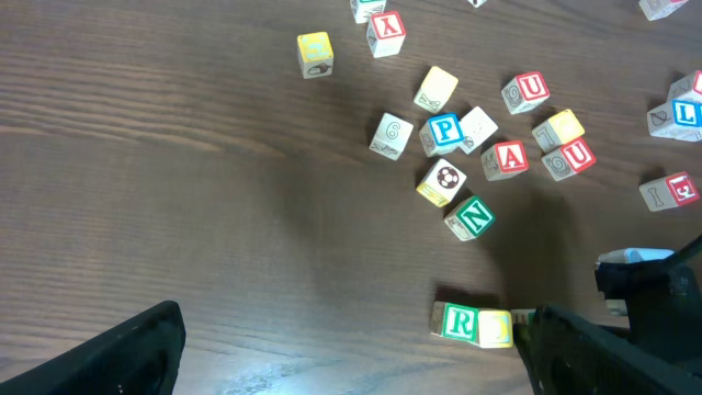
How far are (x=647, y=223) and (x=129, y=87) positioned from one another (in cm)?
54.8

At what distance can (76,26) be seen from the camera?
349 mm

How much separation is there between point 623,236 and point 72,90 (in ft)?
1.864

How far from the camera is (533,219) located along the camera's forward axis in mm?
361

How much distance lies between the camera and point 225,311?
0.307 m

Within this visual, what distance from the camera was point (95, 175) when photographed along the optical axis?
0.319 meters

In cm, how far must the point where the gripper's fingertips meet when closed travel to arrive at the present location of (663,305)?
21.5

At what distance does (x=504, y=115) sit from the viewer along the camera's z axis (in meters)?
0.385

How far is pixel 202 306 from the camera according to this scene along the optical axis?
12.03 inches

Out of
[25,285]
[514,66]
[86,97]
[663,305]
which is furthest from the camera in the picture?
[514,66]

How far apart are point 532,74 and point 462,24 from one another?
0.102 m

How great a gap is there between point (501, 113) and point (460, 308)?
215mm

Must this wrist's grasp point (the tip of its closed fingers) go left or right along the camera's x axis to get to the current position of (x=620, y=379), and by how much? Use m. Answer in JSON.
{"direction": "right", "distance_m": 0.050}

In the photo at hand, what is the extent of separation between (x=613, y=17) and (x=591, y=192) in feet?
0.779

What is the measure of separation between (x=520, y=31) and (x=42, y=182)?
0.516m

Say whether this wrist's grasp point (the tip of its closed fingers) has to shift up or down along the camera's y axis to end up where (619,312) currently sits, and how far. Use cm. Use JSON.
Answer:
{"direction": "down", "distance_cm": 3.7}

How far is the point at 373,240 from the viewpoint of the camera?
0.337 m

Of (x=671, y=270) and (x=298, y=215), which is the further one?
(x=298, y=215)

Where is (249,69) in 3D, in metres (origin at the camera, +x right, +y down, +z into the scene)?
(-0.106, -0.130, 0.361)

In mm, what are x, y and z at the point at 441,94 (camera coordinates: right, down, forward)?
(86, -101, 350)

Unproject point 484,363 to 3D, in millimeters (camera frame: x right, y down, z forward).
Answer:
(119, 151, 323)

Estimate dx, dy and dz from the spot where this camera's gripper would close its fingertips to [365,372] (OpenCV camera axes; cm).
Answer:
(1.2, 11.8, 21.4)

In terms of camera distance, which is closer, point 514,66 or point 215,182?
point 215,182

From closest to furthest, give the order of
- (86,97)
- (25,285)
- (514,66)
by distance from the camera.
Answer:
(25,285), (86,97), (514,66)

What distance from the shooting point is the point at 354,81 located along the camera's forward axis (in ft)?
1.221

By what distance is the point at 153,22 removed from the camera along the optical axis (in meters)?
0.360
